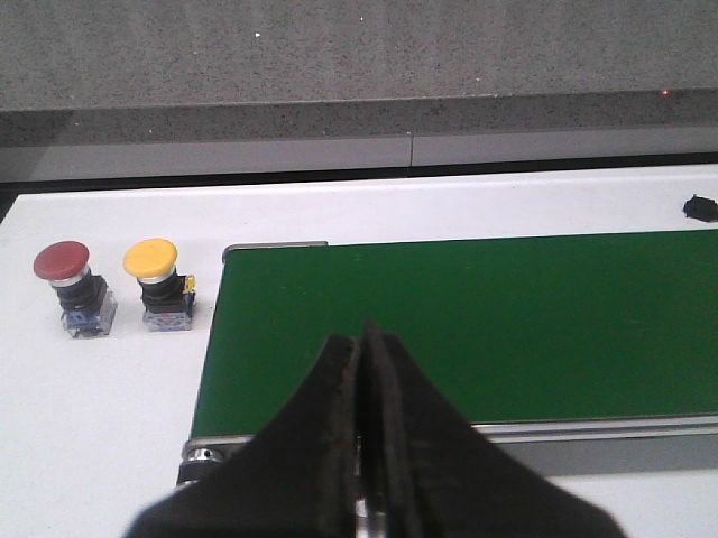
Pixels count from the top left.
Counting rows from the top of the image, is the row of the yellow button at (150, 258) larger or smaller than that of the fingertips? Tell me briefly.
The row number is smaller for the yellow button at (150, 258).
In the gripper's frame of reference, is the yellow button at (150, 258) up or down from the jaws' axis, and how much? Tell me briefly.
The gripper should go 7.8 cm down.
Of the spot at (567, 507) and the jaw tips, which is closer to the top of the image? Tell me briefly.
The jaw tips are closer to the top edge than the spot at (567, 507).
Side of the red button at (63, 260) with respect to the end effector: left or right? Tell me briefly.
I'm going with left.
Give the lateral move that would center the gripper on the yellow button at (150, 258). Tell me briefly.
About 14.8 cm left.
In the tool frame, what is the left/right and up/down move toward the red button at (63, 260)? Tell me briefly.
Shift 20.9 cm left and 7.9 cm down.
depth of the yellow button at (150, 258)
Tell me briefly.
About 40.4 cm from the camera.
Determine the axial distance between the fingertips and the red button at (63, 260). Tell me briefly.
27.8 cm from the fingertips.
